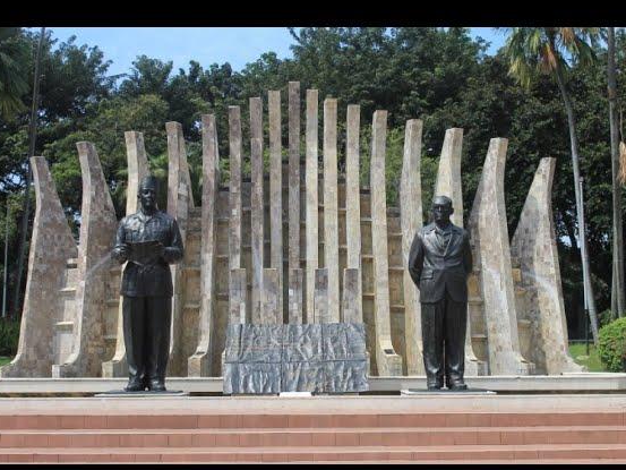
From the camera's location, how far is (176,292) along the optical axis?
19409 mm

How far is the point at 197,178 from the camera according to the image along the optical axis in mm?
33918

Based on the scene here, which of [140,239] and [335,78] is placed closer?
[140,239]

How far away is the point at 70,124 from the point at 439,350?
32046mm

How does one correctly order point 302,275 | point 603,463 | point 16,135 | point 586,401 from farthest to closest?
point 16,135 → point 302,275 → point 586,401 → point 603,463

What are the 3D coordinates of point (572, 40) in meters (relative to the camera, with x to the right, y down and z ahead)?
(7.18, -5.39, 27.60)

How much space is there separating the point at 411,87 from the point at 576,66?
45.0ft

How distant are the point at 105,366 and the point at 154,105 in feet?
78.7

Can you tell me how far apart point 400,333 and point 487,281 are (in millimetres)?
2074

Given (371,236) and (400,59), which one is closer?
(371,236)

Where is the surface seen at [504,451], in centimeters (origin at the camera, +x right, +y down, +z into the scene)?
(163, 184, 847)

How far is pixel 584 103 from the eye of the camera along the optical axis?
124ft

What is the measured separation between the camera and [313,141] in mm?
20647

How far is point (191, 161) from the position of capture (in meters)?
36.5

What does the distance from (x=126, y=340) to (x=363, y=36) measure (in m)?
34.6

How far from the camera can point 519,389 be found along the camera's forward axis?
583 inches

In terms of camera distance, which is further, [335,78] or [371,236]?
[335,78]

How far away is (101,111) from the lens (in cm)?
4110

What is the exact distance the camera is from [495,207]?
19520mm

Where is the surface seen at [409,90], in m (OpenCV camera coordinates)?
(4.08, -6.14, 42.27)

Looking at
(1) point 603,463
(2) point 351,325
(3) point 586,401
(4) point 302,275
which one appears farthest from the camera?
(4) point 302,275

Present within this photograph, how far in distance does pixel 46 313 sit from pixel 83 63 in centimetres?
2701

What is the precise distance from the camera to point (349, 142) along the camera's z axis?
20.6 metres
